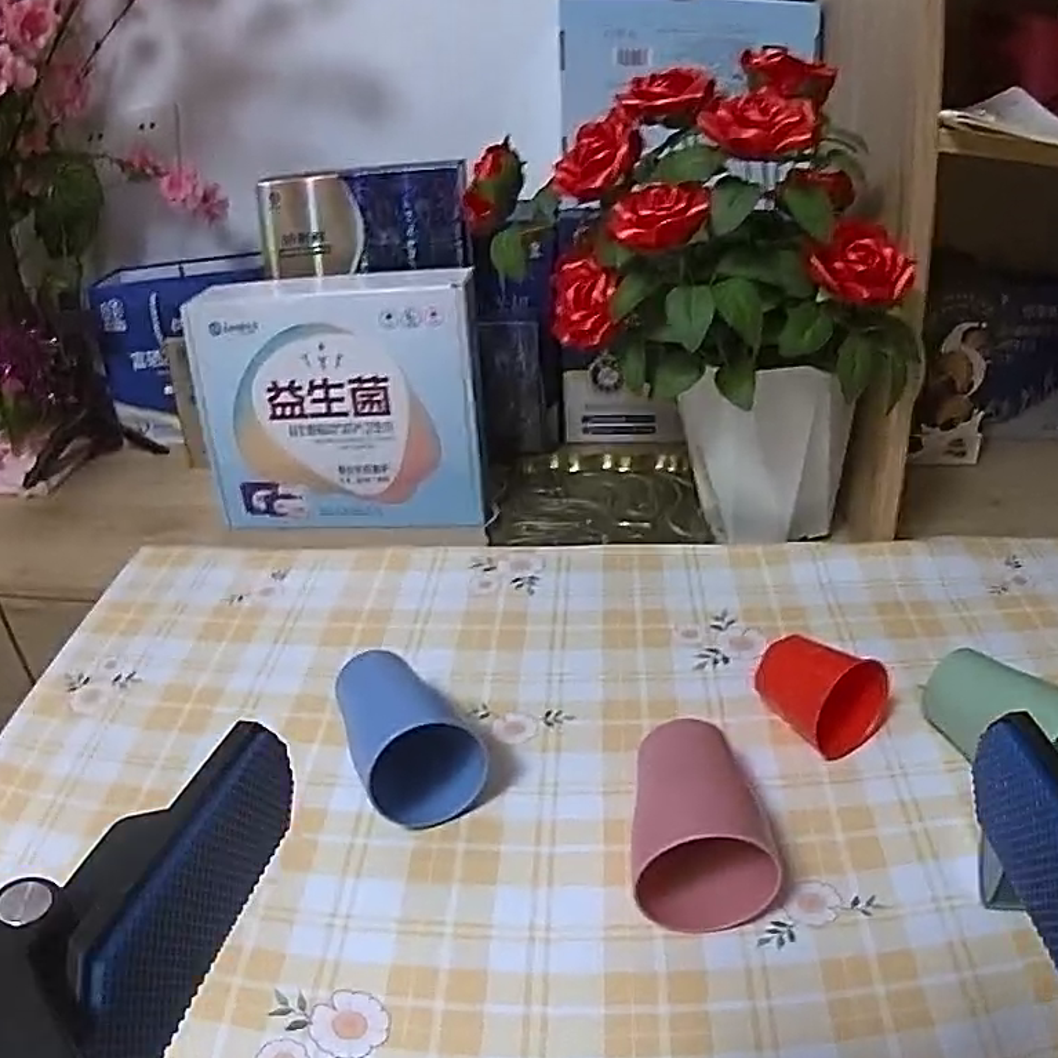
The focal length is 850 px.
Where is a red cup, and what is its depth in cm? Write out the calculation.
Location: (828, 693)
Endpoints: (790, 725), (852, 655)
Size in pixels = √((852 − 790)² + (725 − 655)²) = 94 px
True size ≈ 5.5 cm
Distance from the camera = focal length × true size / size in pixels = 850 × 5.5 / 94 = 49.7 cm
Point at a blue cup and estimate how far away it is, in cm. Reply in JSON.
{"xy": [422, 767], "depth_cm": 46.3}
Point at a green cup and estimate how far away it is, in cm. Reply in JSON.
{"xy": [966, 693], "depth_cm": 46.6}
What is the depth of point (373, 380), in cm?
72.7
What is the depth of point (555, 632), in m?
0.607
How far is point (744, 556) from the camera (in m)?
0.698
